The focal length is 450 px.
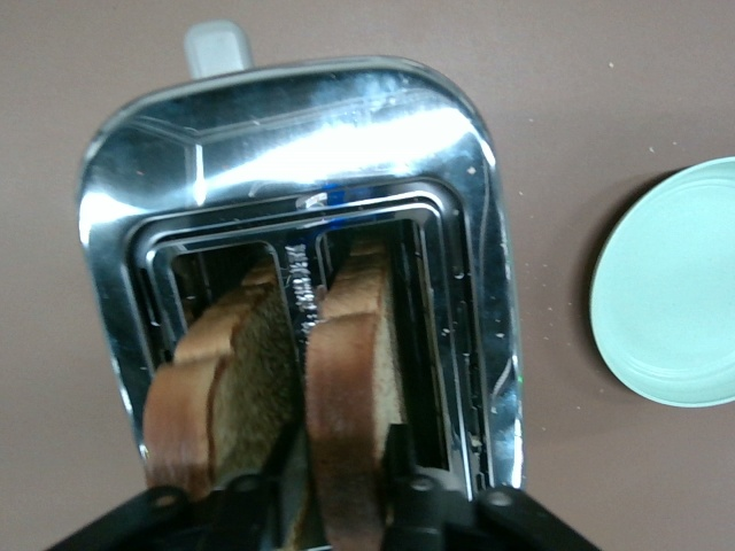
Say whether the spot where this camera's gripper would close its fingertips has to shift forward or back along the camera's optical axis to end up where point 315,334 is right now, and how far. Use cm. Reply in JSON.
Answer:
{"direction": "back", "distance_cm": 3.4}

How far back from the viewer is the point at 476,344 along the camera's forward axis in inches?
6.55

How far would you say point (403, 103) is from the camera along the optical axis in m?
0.144

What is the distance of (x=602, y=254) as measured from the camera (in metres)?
0.328

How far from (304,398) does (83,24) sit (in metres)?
0.296

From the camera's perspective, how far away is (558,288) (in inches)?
14.05

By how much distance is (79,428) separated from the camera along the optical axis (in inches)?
14.18

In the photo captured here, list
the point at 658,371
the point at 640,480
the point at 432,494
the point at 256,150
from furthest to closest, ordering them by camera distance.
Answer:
the point at 640,480 > the point at 658,371 > the point at 256,150 > the point at 432,494

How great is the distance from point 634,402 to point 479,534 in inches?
13.91

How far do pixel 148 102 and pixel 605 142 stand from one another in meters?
0.317

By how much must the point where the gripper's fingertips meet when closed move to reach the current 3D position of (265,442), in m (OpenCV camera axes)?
(-0.028, -0.004, -0.005)

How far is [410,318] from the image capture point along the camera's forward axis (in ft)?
0.560

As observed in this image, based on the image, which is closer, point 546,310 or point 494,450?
point 494,450

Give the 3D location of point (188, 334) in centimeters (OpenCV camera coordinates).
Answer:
(-6.3, 1.9, 15.2)

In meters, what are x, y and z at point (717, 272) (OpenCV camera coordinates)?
(0.279, -0.006, 0.355)

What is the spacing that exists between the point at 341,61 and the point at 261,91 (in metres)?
0.028

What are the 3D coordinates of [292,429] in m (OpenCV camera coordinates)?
(-0.028, 0.052, 0.155)

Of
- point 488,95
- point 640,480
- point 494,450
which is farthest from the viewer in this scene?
point 640,480

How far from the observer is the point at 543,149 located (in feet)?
1.086

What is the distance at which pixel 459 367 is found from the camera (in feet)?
0.553

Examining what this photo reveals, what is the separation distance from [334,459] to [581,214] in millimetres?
298

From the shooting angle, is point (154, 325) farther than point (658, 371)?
No

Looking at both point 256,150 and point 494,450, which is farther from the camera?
point 494,450

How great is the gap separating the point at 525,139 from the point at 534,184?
0.034 m

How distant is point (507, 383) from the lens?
6.77 inches

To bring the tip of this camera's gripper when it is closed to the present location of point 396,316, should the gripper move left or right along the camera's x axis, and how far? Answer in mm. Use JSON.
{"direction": "right", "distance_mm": 20}

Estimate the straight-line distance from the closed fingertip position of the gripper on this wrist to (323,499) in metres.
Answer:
0.038
